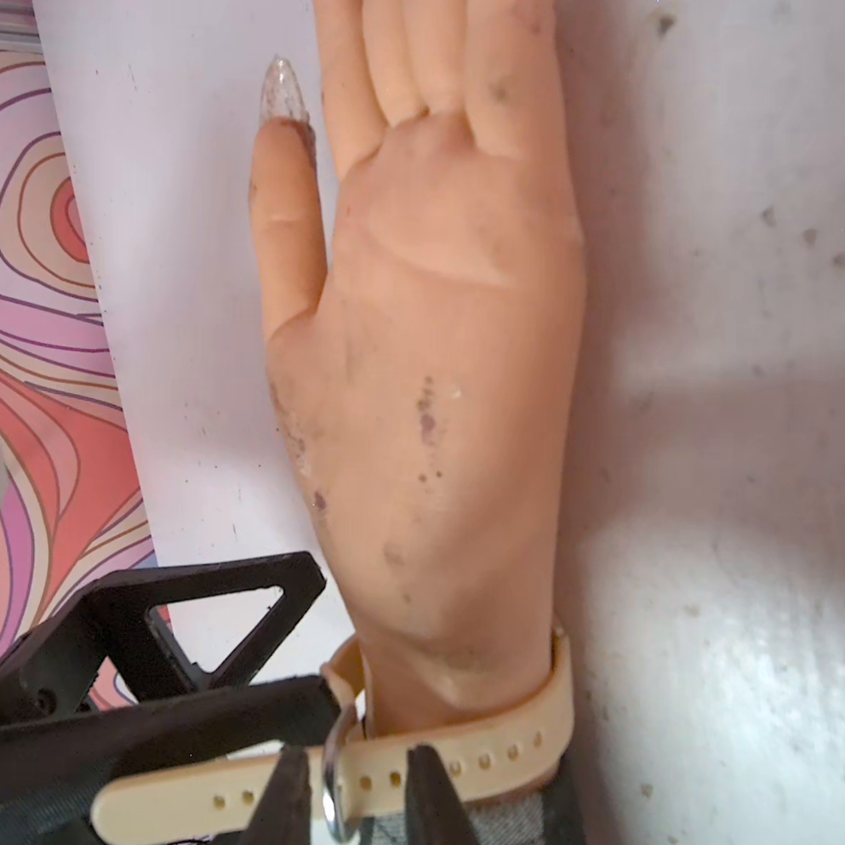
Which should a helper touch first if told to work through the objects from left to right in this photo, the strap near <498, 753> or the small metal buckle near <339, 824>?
The small metal buckle

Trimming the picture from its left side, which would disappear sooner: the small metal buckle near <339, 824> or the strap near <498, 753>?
The small metal buckle

